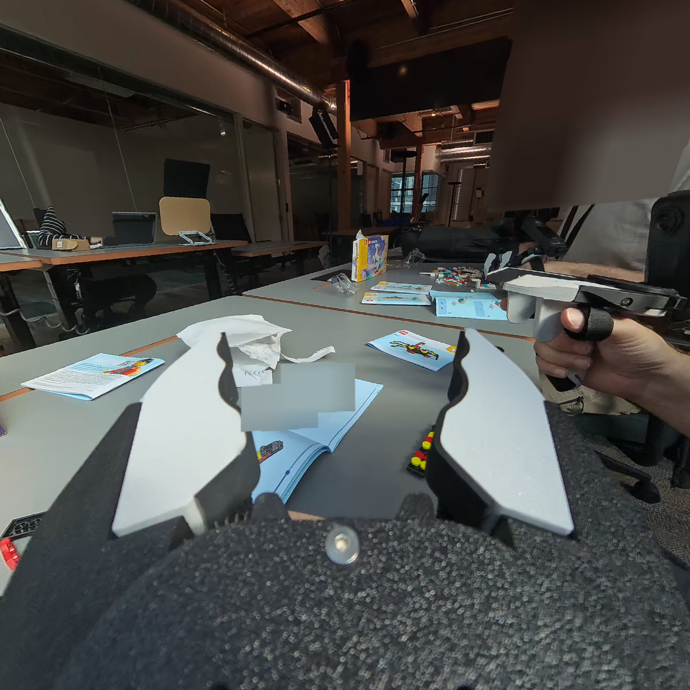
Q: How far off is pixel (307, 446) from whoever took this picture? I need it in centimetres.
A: 24.5 centimetres
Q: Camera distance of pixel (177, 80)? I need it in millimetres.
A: 3645 millimetres
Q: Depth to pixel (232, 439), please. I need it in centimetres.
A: 7.2 centimetres
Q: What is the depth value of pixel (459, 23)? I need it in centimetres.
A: 364.6 centimetres
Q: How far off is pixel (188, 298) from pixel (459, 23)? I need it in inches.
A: 191.4 inches
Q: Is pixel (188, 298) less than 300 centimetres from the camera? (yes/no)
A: no
